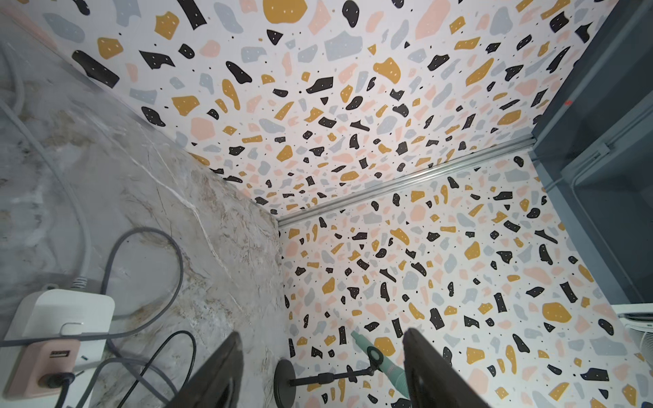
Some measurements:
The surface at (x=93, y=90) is 0.0 cm above the tabletop.
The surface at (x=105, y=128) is 0.0 cm above the tabletop.
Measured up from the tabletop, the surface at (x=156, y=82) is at 7.8 cm.
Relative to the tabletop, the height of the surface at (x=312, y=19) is 36.4 cm.
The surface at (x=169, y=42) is 14.9 cm above the tabletop.
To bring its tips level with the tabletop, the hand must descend 34.0 cm.
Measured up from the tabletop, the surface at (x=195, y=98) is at 10.7 cm.
